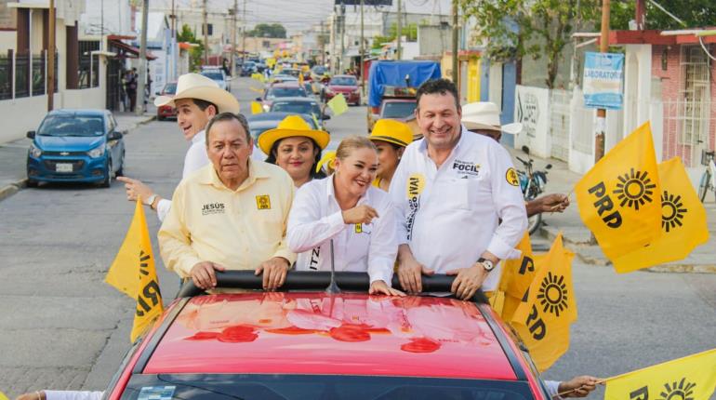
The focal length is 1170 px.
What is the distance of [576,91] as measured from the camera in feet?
93.1

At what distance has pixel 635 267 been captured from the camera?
6.53 m

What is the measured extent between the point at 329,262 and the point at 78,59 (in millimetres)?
43740

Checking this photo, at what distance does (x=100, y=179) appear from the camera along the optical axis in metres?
23.3

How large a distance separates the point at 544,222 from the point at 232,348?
14.8 m

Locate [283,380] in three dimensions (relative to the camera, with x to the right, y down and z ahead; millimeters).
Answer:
(-220, 532, 3447)

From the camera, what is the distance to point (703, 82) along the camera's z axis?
21953 millimetres

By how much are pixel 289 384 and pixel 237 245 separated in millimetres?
1955

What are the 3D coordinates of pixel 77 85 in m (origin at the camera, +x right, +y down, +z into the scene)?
(-11.08, -4.54, 46.28)

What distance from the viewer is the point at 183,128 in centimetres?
746

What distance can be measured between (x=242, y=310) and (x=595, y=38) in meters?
22.7

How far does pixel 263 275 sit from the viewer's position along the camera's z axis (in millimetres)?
4949

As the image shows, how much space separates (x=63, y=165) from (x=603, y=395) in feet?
54.6

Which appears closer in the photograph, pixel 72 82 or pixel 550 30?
pixel 550 30

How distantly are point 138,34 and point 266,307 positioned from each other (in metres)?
72.5

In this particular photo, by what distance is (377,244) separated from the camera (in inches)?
206

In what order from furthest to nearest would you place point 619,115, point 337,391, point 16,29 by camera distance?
point 16,29, point 619,115, point 337,391

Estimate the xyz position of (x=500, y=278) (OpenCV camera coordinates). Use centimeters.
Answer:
(77, 42, 631)

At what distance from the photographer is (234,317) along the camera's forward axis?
13.3 feet

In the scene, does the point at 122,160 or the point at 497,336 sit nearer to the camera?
the point at 497,336

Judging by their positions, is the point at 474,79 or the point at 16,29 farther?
the point at 474,79

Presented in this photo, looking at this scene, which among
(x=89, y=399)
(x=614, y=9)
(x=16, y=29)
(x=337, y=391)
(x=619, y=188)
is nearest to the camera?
(x=337, y=391)

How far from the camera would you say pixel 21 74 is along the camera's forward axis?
3588 centimetres
